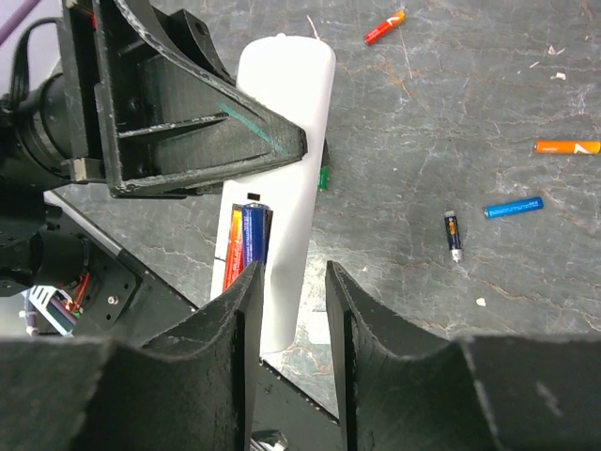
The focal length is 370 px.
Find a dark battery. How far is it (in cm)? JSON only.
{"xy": [454, 239], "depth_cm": 30.5}
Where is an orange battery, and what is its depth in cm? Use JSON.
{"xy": [589, 147], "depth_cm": 28.4}
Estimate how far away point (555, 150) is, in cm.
29.3
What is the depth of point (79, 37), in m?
0.163
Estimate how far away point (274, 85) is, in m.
0.152
